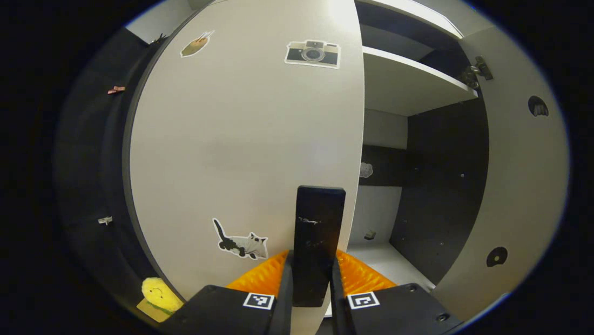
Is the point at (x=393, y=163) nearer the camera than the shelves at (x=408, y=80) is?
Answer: No
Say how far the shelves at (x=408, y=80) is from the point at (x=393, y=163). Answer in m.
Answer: Approximately 0.281m.
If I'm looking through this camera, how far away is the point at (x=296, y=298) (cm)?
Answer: Estimated at 11.1cm.
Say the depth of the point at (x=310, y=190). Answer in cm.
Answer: The camera is 10.2cm from the point at (x=310, y=190).
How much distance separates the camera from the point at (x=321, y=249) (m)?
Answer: Its depth is about 0.104m.
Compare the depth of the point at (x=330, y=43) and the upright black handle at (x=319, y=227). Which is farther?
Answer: The point at (x=330, y=43) is the farther one.
